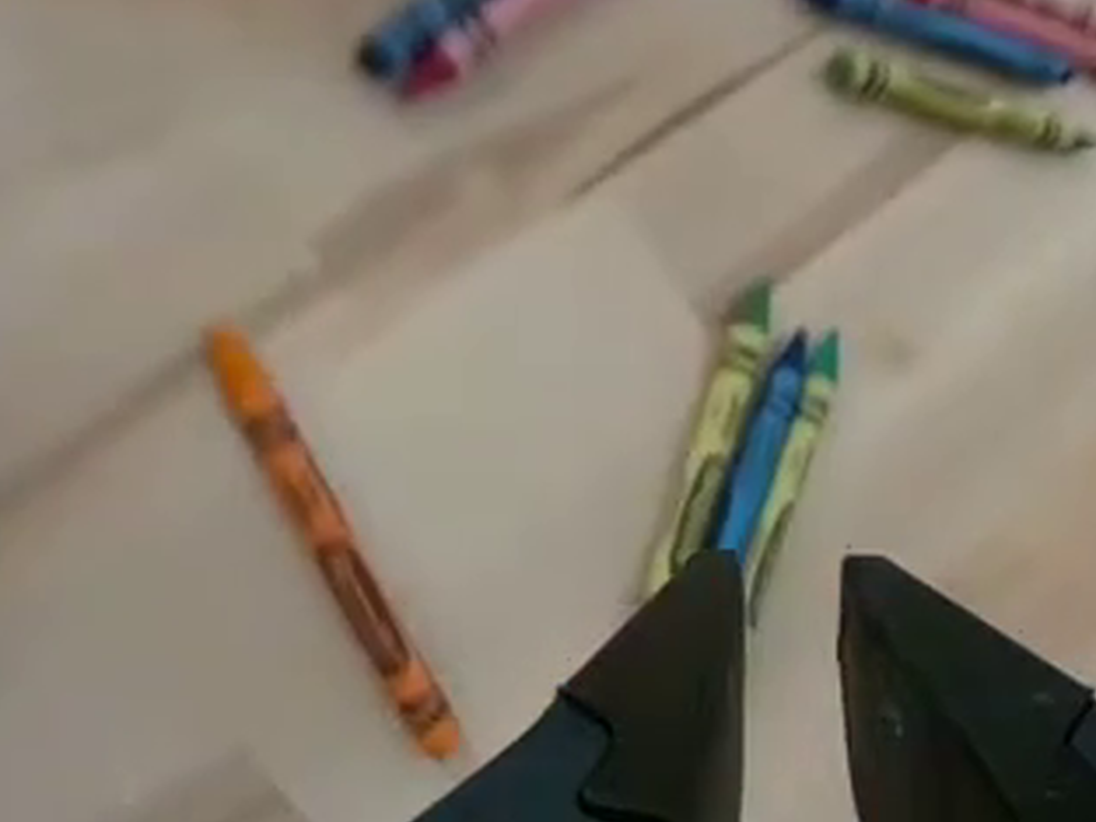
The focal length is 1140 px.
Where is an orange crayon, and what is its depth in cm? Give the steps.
Location: (243, 379)
Endpoints: (214, 331), (447, 754)
Apparent size = sqrt((447 - 214)**2 + (754 - 331)**2) = 483 px
Physical size ~ 9.1 cm
Depth = focal length * physical size / apparent size = 1140 * 9.1 / 483 = 21.5 cm
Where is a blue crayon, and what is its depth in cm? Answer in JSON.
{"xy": [859, 5], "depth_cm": 28.3}
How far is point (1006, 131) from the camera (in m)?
0.309
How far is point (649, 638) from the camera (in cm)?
8.4
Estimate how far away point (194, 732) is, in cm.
20.1
